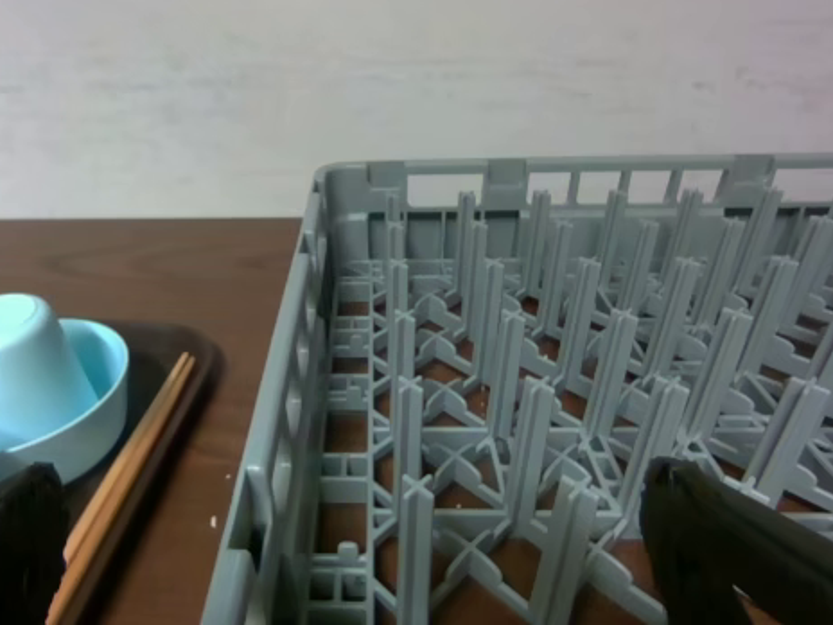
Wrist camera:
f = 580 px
To line up with the gripper, the light-blue bowl at (72, 446) should be shifted sideways, as seen in the image, to the right.
To be horizontally centred in the photo, the light-blue cup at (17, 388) would need to move right.
